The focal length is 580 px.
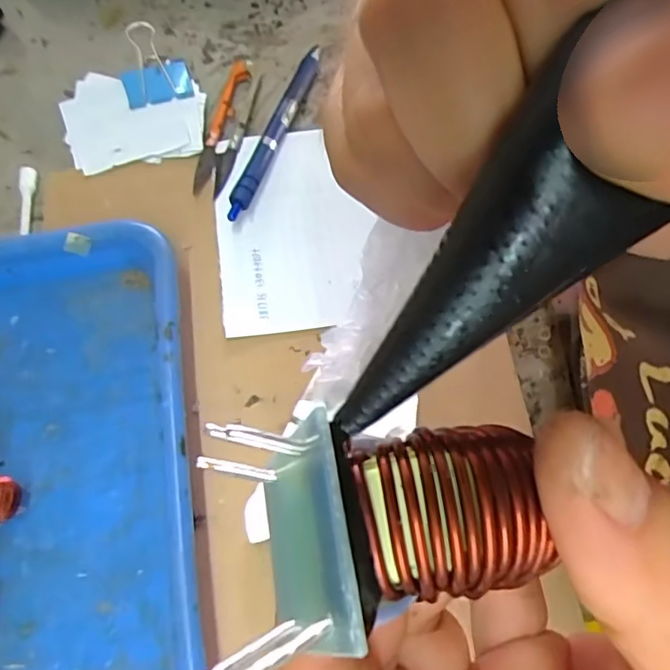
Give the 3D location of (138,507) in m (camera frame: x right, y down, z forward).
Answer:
(-0.097, 0.085, 0.294)

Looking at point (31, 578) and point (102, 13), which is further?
point (102, 13)

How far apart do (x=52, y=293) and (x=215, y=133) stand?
135mm

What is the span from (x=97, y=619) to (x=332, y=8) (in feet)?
1.30

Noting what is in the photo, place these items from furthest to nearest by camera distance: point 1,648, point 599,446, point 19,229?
point 19,229
point 1,648
point 599,446

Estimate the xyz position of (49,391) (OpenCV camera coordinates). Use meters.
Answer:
(-0.150, 0.029, 0.313)

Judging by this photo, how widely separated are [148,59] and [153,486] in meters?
0.27

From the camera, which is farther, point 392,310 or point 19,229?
point 19,229

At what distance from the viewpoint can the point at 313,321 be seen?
326mm

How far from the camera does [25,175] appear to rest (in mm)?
352

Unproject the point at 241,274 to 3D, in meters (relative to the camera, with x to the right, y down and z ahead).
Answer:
(-0.054, -0.035, 0.333)

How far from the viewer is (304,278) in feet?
1.10

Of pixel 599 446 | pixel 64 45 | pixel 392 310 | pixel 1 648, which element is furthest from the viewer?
pixel 64 45

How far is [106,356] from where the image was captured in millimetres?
317

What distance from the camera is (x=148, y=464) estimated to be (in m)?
0.30

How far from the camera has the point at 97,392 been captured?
312mm

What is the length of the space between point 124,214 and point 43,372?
0.10 meters

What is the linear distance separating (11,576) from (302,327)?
186 millimetres

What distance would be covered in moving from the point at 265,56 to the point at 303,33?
0.109 ft

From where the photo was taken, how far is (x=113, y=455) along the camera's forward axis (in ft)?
0.99

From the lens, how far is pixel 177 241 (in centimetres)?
34.0

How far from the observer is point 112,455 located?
0.996ft

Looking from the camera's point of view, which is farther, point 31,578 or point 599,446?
point 31,578
